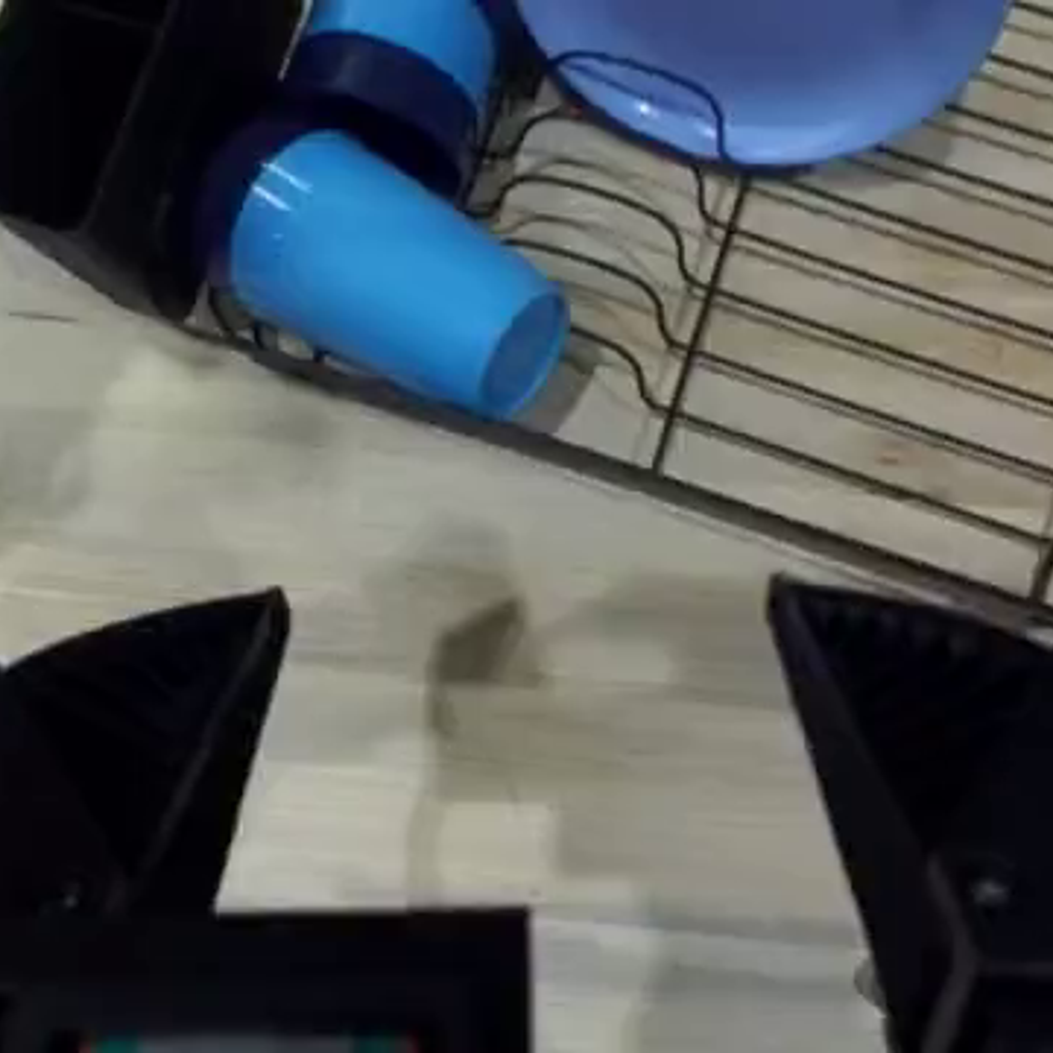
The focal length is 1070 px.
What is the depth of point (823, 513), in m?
0.444
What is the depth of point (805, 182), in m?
0.463
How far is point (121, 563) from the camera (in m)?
0.448
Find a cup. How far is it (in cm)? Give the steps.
Location: (355, 261)
Endpoints: (217, 168), (539, 386)
Size in the image = sqrt((539 - 217)^2 + (386 - 168)^2) = 389 px
Physical size: about 13.3 cm
Distance from the camera = focal length * physical size / size in the image = 1070 * 13.3 / 389 = 36.6 cm
